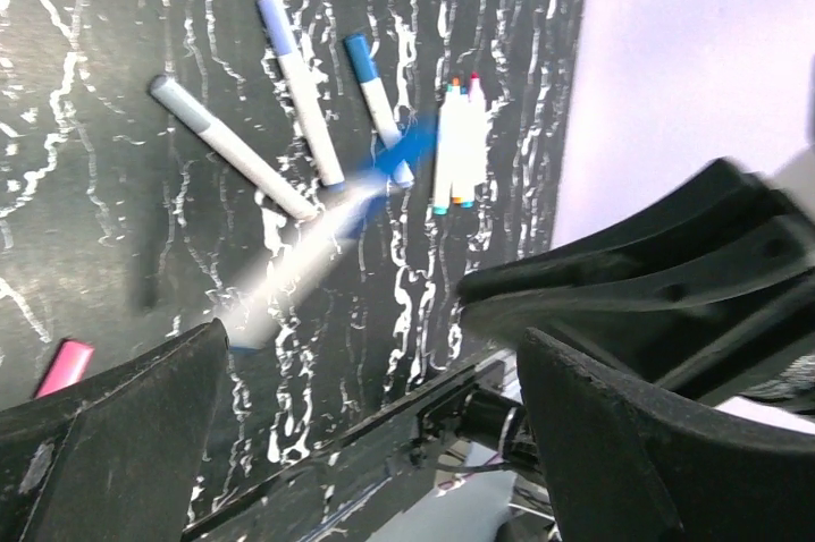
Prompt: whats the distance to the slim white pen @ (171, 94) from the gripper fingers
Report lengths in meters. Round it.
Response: 0.16 meters.

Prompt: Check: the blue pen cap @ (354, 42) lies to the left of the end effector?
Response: Yes.

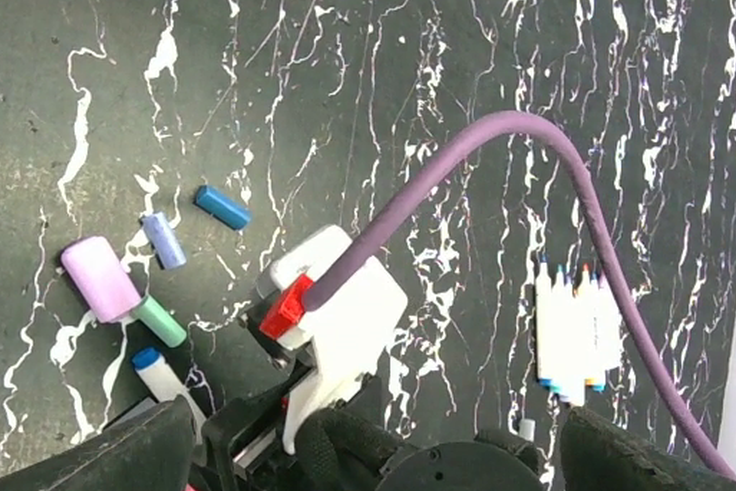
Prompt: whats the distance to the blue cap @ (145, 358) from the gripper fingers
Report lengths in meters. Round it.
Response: 0.22 meters.

